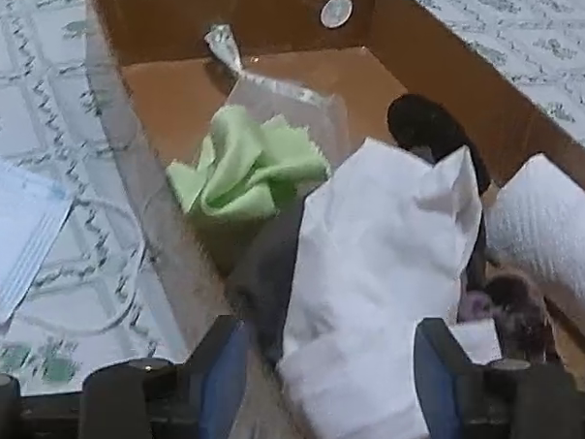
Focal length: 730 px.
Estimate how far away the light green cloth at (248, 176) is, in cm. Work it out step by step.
Physical span ≈ 5.1 cm
Opposite edges: (210, 123), (276, 213)
Span in the image = √((276 − 210)² + (213 − 123)²) = 112 px
Depth = focal length × physical span ÷ span in the image = 730 × 5.1 ÷ 112 = 33.2 cm
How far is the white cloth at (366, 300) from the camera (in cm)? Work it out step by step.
Physical span ≈ 6.4 cm
Opposite edges: (291, 287), (454, 317)
Span in the image = √((454 − 291)² + (317 − 287)²) = 166 px
Depth = focal length × physical span ÷ span in the image = 730 × 6.4 ÷ 166 = 28.1 cm
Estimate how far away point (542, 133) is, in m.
0.387
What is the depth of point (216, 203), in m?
0.300
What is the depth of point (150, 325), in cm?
29.5
